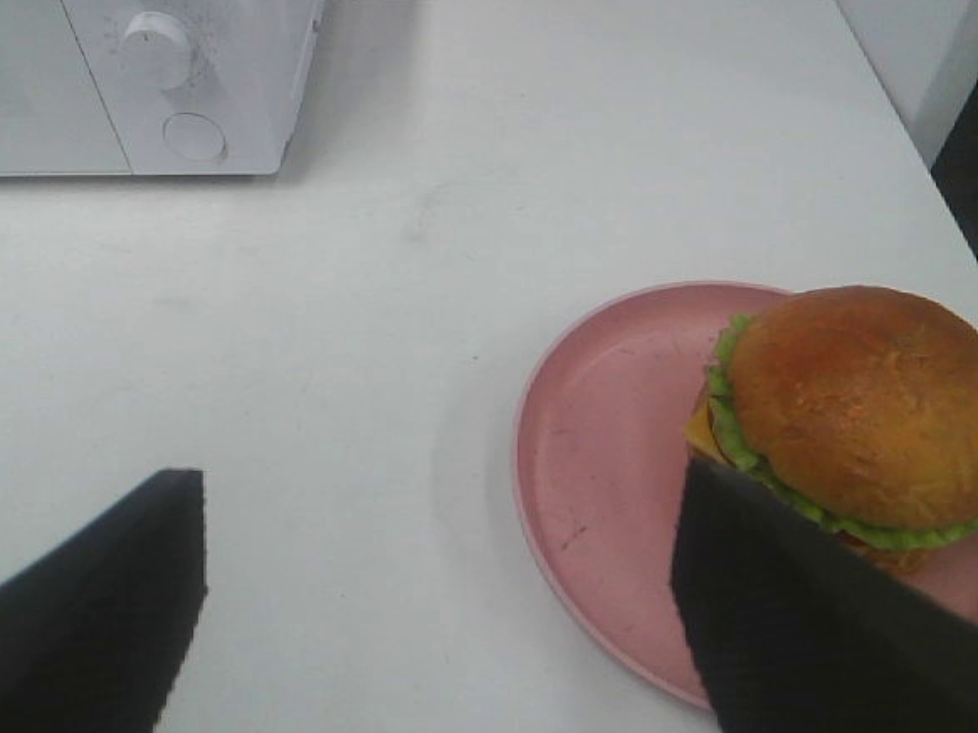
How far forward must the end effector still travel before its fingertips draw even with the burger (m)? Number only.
0.172

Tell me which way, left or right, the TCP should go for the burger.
right

